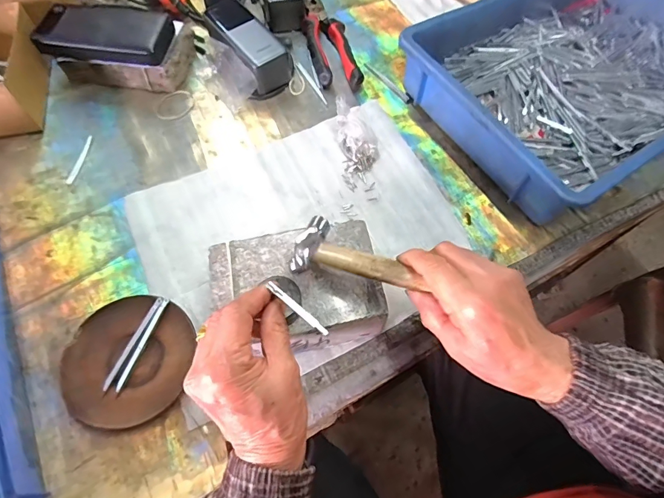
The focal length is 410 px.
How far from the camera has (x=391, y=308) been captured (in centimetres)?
40.9

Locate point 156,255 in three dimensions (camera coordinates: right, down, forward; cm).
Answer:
(-18.5, 0.7, 42.8)

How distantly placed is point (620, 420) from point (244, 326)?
0.249 metres

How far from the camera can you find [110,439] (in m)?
0.350

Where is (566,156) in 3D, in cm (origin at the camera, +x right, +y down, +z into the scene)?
(28.9, -11.3, 50.1)

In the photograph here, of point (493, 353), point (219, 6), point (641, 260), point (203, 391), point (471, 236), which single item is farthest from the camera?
point (641, 260)

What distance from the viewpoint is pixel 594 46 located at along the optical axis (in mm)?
588

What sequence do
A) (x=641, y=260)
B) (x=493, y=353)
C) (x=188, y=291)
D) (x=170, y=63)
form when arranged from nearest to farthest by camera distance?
(x=493, y=353)
(x=188, y=291)
(x=170, y=63)
(x=641, y=260)

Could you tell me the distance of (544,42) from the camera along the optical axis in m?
0.574

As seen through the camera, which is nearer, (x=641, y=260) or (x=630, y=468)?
(x=630, y=468)

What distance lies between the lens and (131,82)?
20.84 inches

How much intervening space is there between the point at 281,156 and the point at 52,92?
1.066ft

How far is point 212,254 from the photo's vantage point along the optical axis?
36.8 centimetres

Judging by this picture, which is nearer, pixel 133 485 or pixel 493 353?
pixel 493 353

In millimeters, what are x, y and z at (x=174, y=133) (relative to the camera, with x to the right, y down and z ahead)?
(-199, -146, 516)

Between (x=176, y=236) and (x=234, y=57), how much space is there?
0.829ft

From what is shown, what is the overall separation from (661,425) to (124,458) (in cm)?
40.4

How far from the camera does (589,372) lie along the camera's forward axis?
0.271 metres

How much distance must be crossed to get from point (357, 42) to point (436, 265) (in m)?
0.445

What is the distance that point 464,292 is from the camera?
10.64 inches

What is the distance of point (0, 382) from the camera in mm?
326

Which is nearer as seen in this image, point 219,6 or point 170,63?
point 170,63

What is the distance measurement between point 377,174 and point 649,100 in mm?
385
